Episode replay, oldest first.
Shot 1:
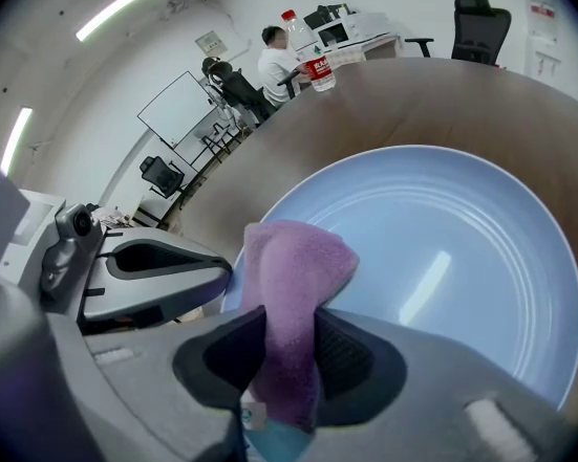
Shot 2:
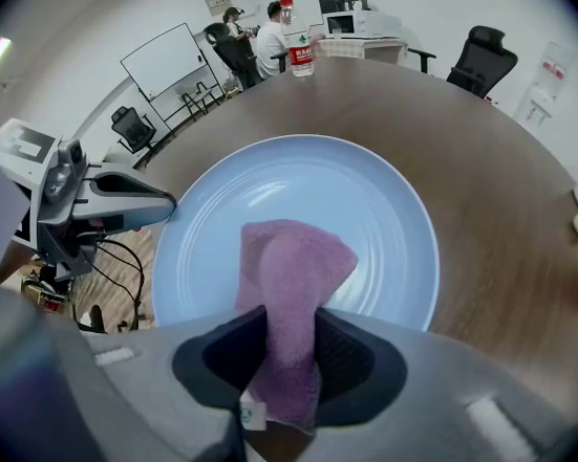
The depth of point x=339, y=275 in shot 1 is 10.3 centimetres.
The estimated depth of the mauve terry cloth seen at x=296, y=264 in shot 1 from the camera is 9.8 centimetres.
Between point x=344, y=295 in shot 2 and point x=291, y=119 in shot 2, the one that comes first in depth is point x=344, y=295 in shot 2.
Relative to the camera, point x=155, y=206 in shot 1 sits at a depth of 286.2 centimetres.
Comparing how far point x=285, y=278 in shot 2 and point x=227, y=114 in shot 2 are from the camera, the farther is point x=227, y=114 in shot 2.
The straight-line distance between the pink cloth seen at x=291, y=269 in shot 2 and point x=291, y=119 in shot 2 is 26.8 centimetres.
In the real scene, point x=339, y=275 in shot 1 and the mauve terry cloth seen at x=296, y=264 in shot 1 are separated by 3.1 centimetres, point to point.
